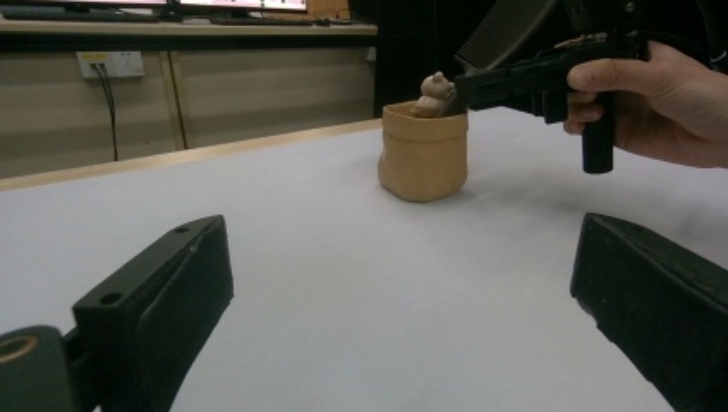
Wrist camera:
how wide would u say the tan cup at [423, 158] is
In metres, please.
0.075

